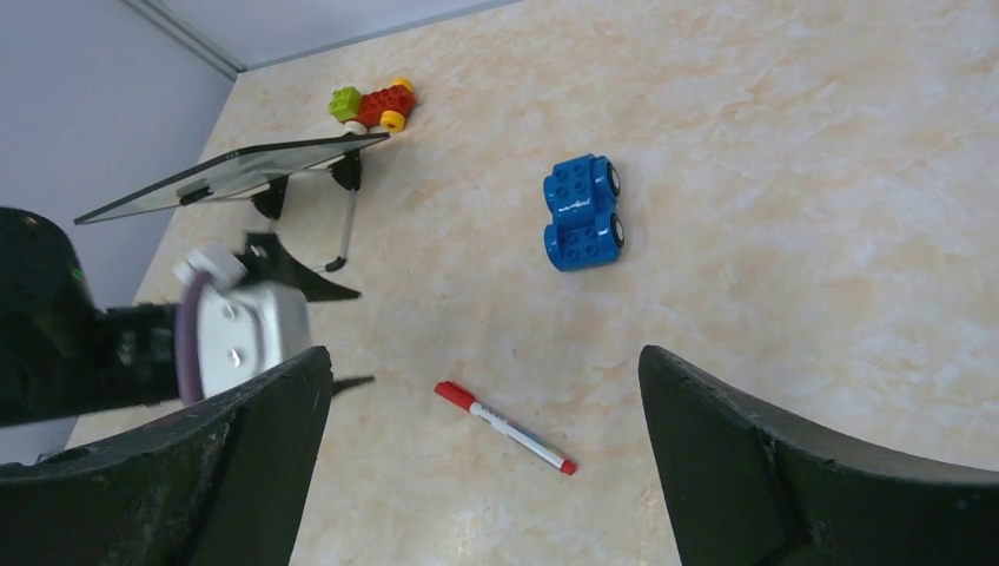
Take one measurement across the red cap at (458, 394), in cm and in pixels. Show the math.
Real span ≈ 3.5 cm
Opposite edges: (438, 383), (472, 403)
Span in the image = √((472 − 438)² + (403 − 383)²) = 39 px
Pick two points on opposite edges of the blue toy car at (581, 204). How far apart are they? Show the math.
Real span ≈ 8.9 cm
Opposite edges: (578, 158), (586, 267)
Span in the image = √((586 − 578)² + (267 − 158)²) = 109 px
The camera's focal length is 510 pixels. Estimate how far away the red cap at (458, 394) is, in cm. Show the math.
Distance = focal length × real span / span in the image = 510 × 3.5 / 39 = 45.8 cm
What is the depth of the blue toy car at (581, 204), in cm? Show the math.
Distance = focal length × real span / span in the image = 510 × 8.9 / 109 = 41.6 cm
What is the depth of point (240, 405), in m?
0.094
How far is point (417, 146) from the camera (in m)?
0.587
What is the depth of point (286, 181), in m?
0.700
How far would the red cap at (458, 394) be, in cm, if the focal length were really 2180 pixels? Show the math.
Distance = focal length × real span / span in the image = 2180 × 3.5 / 39 = 195.6 cm
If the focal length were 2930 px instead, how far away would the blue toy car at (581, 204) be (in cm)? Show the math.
Distance = focal length × real span / span in the image = 2930 × 8.9 / 109 = 239.2 cm
